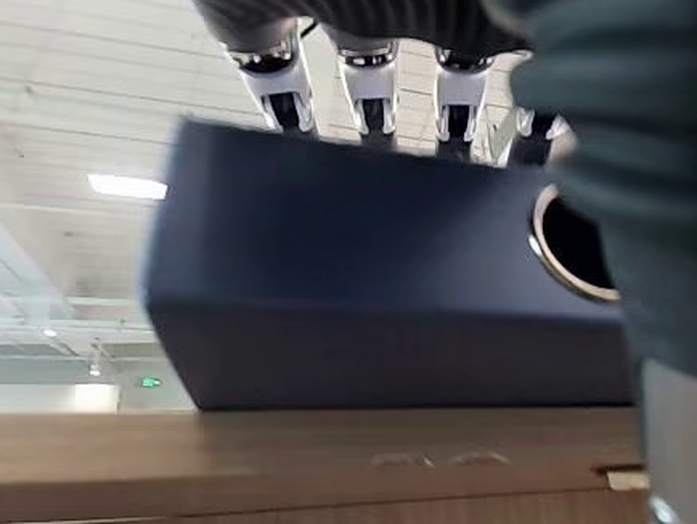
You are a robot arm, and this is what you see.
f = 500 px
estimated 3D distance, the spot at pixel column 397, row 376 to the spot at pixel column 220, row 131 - 7.8 centimetres
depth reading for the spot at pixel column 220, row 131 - 13.5 centimetres
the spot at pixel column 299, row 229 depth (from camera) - 12.1 centimetres
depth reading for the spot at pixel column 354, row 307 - 11.1 centimetres
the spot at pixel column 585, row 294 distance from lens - 12.1 centimetres
